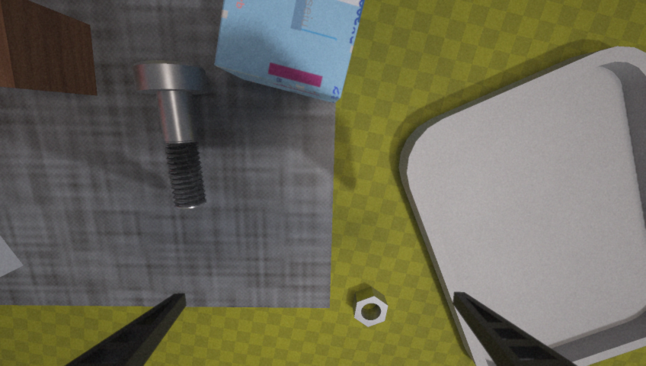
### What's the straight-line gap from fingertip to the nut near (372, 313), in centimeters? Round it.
9 cm

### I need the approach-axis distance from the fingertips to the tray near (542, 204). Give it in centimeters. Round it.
7 cm

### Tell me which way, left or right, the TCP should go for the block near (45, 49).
Left

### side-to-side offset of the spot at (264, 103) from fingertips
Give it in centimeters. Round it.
Left 3 cm

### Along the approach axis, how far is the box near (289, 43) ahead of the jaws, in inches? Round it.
1 in

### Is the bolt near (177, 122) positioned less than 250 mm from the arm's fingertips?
Yes

